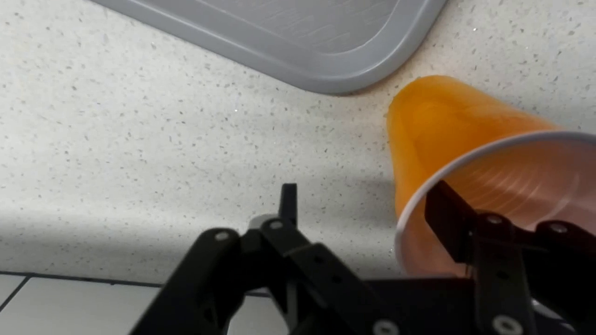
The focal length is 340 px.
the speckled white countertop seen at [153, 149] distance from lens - 0.26 m
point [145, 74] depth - 0.23 m
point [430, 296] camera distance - 0.09 m
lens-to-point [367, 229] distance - 0.29 m
